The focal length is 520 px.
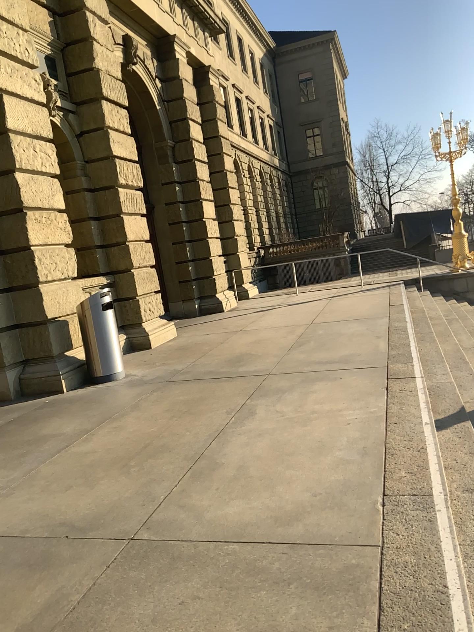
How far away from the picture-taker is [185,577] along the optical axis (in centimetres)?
252

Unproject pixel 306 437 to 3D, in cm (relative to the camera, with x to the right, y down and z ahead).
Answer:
(54, 99, 406)

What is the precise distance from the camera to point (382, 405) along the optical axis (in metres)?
4.51

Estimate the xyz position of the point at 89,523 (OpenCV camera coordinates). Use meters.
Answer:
(-0.89, 1.30, 3.18)

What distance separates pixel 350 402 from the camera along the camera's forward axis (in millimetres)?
4699

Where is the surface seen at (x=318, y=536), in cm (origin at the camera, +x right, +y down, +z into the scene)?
(43, 117, 271)

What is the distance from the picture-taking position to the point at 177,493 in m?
3.40

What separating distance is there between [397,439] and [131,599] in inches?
84.1

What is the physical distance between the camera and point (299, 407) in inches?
187

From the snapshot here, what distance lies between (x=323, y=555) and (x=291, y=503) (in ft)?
1.79

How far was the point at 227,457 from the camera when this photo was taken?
153 inches

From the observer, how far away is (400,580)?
2.29 m

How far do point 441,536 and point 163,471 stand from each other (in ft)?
6.48

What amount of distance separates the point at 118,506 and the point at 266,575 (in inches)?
50.0

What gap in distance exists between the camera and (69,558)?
284 centimetres

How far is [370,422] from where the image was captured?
4.18m
